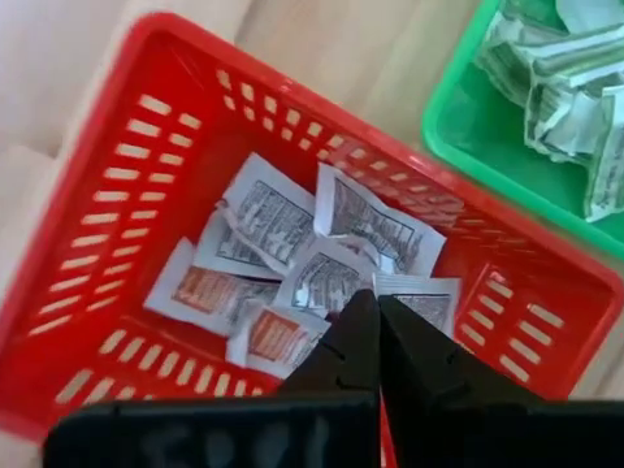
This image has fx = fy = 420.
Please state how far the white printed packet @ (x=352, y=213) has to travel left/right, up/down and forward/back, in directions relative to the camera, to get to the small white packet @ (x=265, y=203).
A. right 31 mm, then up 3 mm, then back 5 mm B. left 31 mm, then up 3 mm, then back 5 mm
B.

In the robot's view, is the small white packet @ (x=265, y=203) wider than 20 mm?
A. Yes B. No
A.

